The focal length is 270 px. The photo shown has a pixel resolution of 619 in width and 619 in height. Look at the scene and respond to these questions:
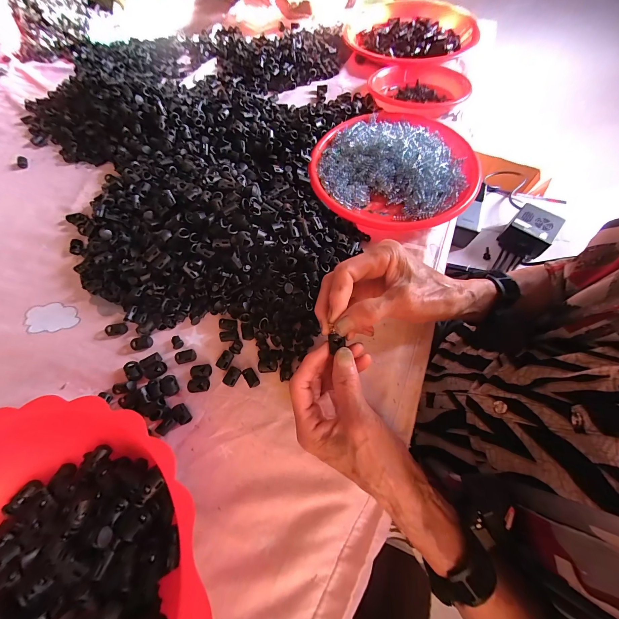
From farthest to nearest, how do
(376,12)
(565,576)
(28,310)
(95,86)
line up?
1. (376,12)
2. (95,86)
3. (28,310)
4. (565,576)

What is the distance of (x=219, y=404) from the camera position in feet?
0.901

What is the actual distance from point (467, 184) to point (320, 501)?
0.409 metres

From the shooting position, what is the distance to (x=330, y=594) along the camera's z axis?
0.217 meters

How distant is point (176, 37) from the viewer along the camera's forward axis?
599mm

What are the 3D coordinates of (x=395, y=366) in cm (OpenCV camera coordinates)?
(8.9, 5.9, 27.9)

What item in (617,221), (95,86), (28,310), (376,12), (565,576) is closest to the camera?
(565,576)

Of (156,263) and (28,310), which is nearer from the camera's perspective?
(156,263)

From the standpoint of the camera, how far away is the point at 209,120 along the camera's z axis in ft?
1.391

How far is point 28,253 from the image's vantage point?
1.196 feet

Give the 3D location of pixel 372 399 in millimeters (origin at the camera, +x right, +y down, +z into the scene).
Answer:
(62, 88, 263)

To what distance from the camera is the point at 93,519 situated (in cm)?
21.3

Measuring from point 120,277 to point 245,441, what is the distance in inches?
9.50

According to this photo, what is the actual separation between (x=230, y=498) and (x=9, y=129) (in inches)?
29.41

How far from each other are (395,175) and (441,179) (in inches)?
2.43

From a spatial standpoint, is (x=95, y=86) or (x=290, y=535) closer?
(x=290, y=535)

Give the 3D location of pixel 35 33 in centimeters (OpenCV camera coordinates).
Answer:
(-61.4, -62.0, 60.2)

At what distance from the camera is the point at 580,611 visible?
183 millimetres

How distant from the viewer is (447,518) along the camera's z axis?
21.4cm

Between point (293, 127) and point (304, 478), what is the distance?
459mm

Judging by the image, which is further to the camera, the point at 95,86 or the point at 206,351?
the point at 95,86

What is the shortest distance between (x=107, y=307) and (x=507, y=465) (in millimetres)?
466

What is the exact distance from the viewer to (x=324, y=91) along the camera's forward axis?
49.3cm
